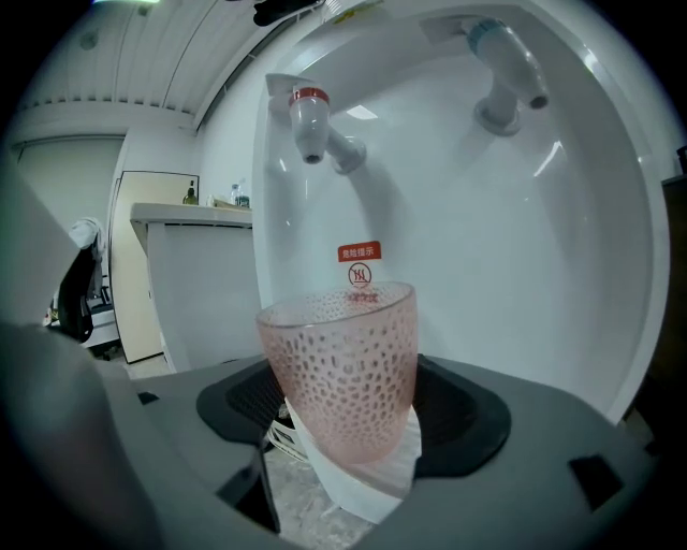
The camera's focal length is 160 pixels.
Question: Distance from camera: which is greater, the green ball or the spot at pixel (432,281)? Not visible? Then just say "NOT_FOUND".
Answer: NOT_FOUND

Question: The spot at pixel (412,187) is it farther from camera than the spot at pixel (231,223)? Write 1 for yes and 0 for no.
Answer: 0

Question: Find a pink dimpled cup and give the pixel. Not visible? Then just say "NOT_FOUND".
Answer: (341,365)

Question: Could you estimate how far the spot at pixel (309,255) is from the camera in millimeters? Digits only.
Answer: 130

